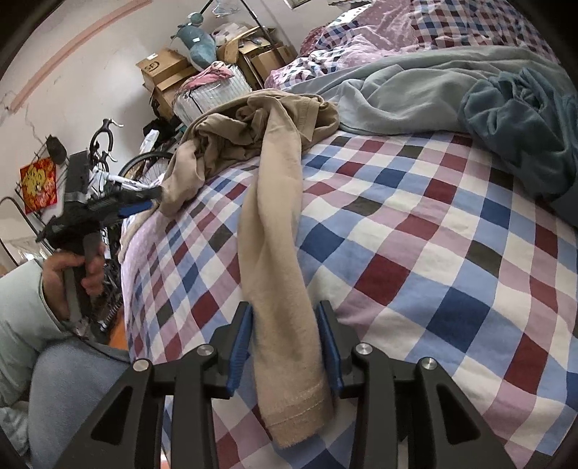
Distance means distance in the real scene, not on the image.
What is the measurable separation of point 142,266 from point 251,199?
237 mm

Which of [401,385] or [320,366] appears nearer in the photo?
[401,385]

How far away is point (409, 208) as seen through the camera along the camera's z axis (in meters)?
0.142

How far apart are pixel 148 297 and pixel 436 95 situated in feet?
1.378

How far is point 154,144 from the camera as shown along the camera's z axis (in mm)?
1302

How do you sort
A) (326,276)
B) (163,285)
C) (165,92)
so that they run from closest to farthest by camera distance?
(326,276) → (163,285) → (165,92)

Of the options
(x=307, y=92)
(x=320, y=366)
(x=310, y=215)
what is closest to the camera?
(x=320, y=366)

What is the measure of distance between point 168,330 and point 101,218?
187 mm

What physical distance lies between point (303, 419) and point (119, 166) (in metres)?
2.002

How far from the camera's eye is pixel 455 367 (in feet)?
0.207

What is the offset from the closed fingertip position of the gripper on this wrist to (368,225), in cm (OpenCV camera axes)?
(5.6, -5.4, 1.4)

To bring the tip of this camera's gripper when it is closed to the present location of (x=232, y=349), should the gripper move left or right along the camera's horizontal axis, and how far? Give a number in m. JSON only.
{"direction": "left", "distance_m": 0.022}

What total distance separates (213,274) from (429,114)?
0.282m

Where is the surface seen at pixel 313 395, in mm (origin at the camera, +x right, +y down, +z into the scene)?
(12, 61, 79)

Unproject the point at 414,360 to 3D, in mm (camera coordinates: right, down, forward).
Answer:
(56, 48, 76)

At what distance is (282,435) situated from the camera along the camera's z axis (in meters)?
0.073

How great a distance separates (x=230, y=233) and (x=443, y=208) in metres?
0.181

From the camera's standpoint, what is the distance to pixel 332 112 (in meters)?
0.272

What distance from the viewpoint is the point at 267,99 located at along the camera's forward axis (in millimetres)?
254

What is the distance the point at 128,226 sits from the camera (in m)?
0.512

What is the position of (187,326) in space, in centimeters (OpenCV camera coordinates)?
(-8.2, 6.4, 16.7)

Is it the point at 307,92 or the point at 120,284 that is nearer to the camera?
the point at 307,92

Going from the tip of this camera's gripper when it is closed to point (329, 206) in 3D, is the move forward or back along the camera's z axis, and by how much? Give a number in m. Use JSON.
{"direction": "forward", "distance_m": 0.047}

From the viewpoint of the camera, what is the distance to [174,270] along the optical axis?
226 millimetres

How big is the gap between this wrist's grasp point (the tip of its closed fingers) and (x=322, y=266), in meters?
0.035

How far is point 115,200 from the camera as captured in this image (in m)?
0.213
